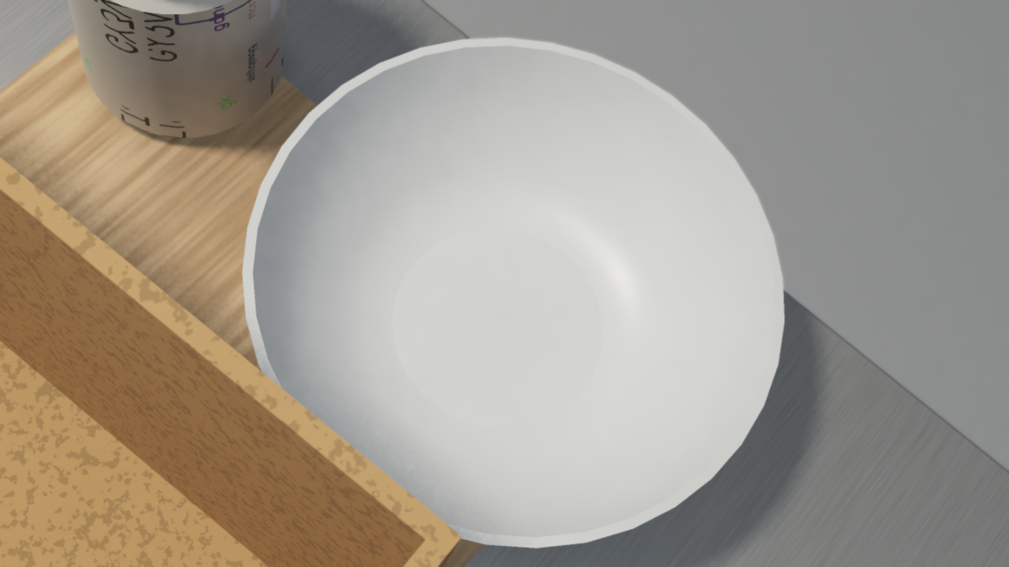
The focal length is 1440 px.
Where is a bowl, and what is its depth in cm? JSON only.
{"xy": [517, 287], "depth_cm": 48.3}
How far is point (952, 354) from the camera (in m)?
1.543
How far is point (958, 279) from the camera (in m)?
1.578
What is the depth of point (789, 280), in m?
1.546
